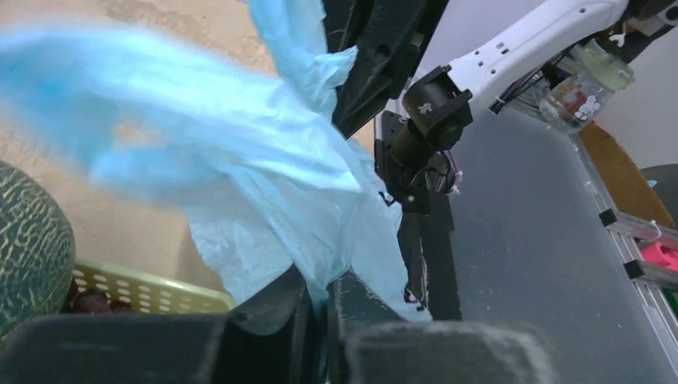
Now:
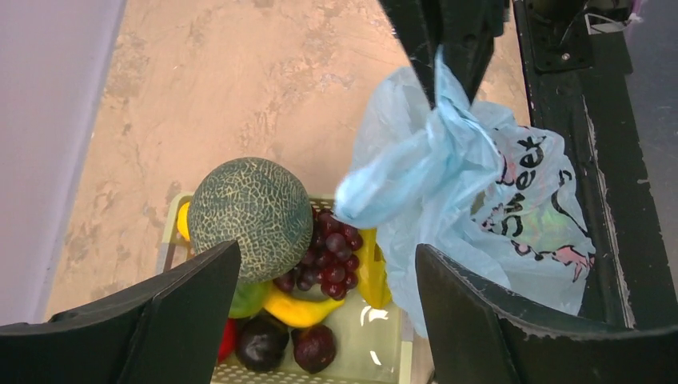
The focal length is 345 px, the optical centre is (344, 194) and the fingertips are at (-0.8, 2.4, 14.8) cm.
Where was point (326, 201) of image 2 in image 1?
[105, 275]
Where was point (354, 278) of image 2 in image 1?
out of view
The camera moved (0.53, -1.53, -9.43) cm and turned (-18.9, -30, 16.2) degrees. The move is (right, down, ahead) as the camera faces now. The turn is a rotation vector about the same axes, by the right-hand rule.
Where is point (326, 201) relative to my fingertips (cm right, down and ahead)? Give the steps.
Match in image 1: (105, 275)
Lens distortion: small, but there's too little parallax to triangulate reliably
Depth by eye ≈ 39.2 cm
Right of the camera = (x - centre x) · depth / focal length = (326 - 344) · 39.2 / 345 = -2.0 cm
Down from the camera = (y - centre y) · depth / focal length = (201 - 194) · 39.2 / 345 = 0.8 cm
From the fingertips = (right, down, depth) - fingertips = (-2.0, 0.8, 39.2) - (-0.8, 2.4, 14.8) = (-1.2, -1.6, 24.4) cm
Is that point where the fingertips would close? no
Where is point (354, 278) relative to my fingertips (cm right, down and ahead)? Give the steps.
Match in image 1: out of view, so can't triangulate
Depth by eye ≈ 38.4 cm
Right of the camera = (x - centre x) · depth / focal length = (354 - 344) · 38.4 / 345 = 1.1 cm
Down from the camera = (y - centre y) · depth / focal length = (278 - 194) · 38.4 / 345 = 9.3 cm
From the fingertips = (right, down, depth) - fingertips = (1.1, 9.3, 38.4) - (-0.8, 2.4, 14.8) = (1.9, 6.9, 23.6) cm
Is that point where the fingertips would close? no
